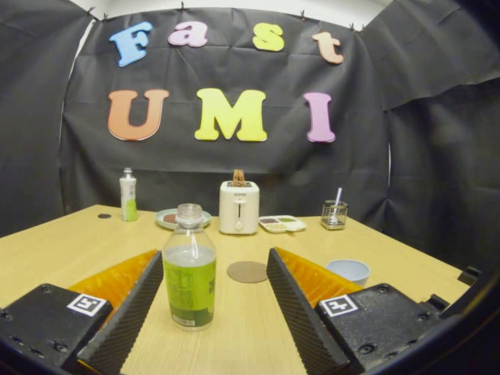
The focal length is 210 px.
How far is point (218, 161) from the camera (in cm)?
92.8
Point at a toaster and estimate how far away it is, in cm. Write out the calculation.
Location: (238, 198)
Opposite edges: (219, 207), (258, 207)
Apparent span = 258 − 219 = 39 px
True span ≈ 11.6 cm
Depth = focal length × true span / apparent span = 210 × 11.6 / 39 = 62.5 cm
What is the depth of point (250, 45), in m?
0.924
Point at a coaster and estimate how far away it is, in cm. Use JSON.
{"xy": [247, 272], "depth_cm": 37.4}
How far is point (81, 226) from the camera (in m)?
0.558
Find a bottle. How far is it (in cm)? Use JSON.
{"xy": [188, 249], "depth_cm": 18.5}
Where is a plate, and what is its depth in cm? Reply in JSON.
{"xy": [162, 214], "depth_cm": 74.9}
